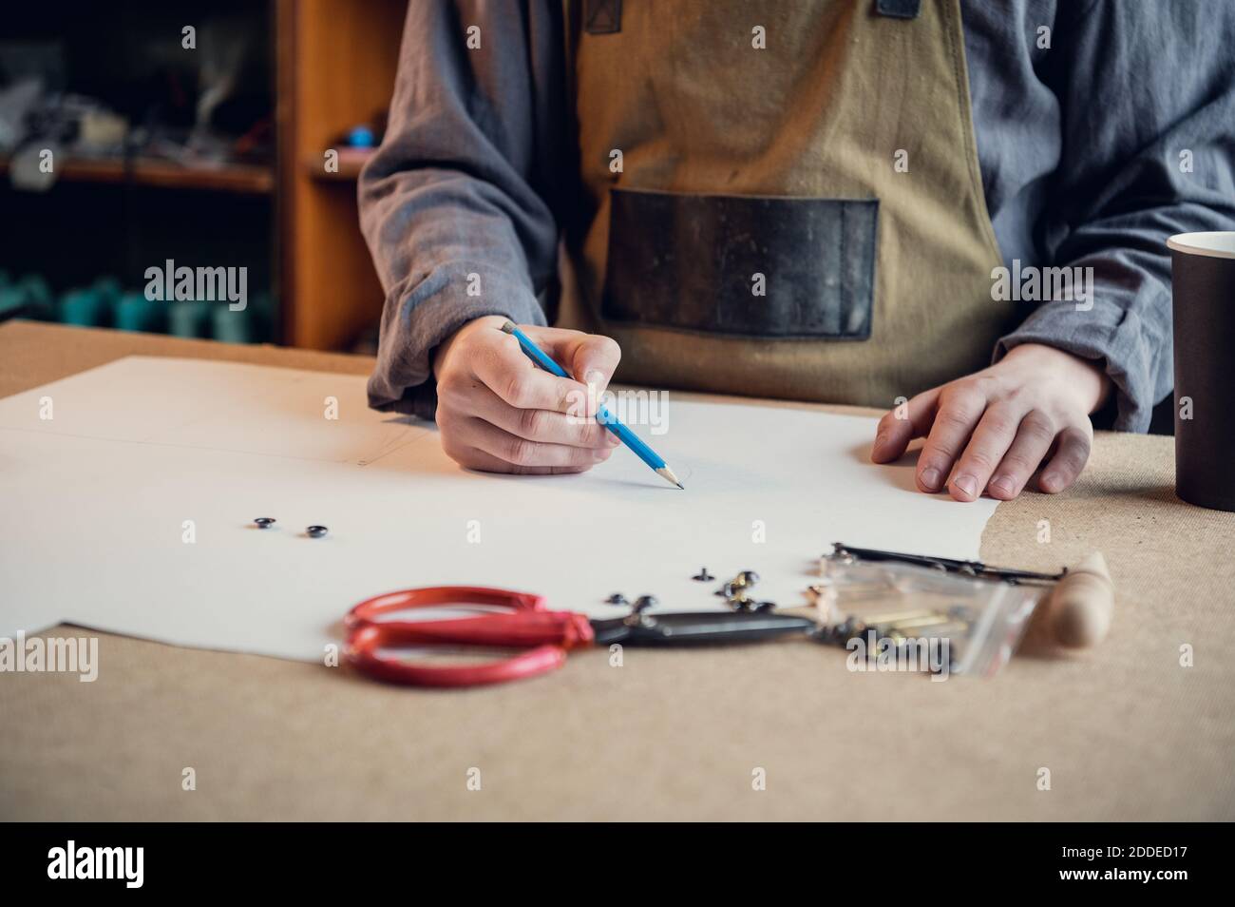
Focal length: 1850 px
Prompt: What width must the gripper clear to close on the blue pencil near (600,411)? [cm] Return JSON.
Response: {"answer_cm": 0.8}

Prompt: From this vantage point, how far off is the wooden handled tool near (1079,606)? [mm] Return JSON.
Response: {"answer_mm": 835}

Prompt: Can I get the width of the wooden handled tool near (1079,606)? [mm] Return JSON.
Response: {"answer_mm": 30}

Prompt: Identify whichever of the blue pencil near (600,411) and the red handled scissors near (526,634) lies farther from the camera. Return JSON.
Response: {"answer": "blue pencil"}

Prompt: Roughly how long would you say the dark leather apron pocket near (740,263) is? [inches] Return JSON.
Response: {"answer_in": 7.2}

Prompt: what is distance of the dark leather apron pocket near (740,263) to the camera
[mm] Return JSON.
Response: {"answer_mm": 1263}

